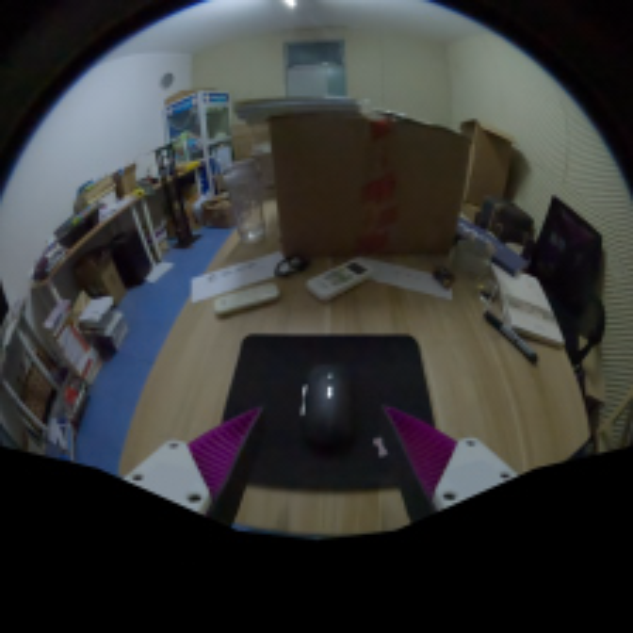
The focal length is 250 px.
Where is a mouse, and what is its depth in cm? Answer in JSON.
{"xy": [329, 419], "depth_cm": 23.1}
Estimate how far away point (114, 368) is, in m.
1.13
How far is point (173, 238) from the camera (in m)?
2.42
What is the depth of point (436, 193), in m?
0.42
